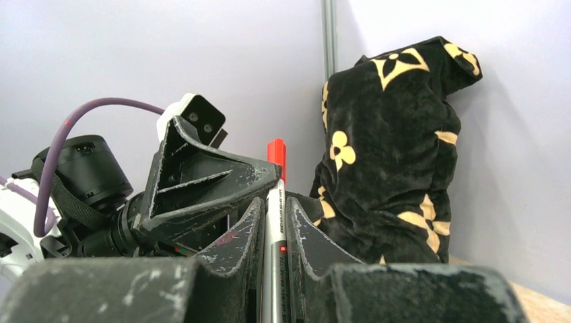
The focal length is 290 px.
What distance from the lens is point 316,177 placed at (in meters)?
0.826

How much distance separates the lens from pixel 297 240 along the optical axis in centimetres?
8.9

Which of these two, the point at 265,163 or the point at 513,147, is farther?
the point at 513,147

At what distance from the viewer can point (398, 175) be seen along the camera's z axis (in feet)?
2.016

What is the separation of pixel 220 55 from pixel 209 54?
28 mm

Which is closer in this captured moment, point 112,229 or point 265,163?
point 265,163

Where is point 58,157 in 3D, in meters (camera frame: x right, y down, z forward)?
(-0.186, -0.005, 0.235)

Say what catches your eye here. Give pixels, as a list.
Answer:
- grey marker (274, 229)

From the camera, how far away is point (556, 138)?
0.561 m

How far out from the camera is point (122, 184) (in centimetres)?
26.0

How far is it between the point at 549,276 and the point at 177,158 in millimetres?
799

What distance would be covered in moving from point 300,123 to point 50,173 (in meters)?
0.747

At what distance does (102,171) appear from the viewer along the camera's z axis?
0.818 feet

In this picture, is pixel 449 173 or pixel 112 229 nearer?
pixel 112 229

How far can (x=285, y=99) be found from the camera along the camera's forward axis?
87.5 centimetres

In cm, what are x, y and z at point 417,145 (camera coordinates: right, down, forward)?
(28.8, -3.9, 63.3)

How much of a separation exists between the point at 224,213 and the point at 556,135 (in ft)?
2.269

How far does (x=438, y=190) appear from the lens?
62.9 centimetres
